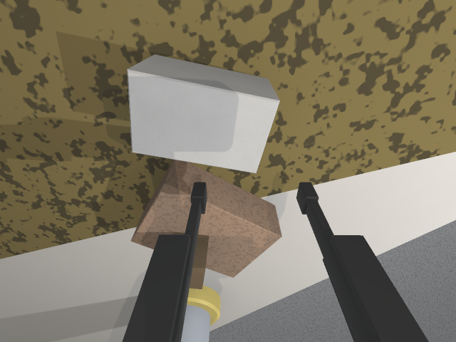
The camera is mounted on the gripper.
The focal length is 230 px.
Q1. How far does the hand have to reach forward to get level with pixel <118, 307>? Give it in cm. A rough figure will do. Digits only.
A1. 5

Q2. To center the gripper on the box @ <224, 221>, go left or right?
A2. left

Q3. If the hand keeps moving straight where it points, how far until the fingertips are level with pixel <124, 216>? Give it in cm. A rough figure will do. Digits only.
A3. 4

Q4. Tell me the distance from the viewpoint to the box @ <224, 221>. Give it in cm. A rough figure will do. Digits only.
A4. 17

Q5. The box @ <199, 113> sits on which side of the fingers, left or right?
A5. left

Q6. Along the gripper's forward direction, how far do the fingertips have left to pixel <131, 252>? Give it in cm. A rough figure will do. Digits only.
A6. 5

